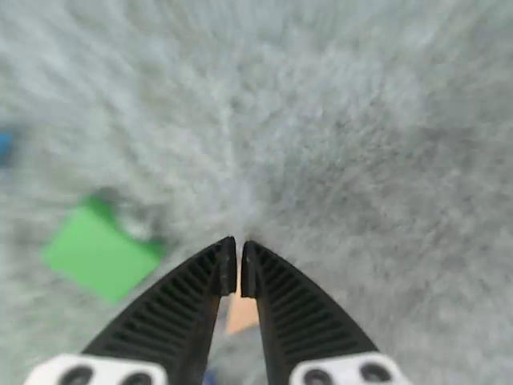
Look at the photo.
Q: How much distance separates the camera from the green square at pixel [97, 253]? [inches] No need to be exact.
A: It's about 5 inches away.
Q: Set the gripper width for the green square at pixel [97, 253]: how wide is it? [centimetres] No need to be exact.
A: About 4 centimetres.
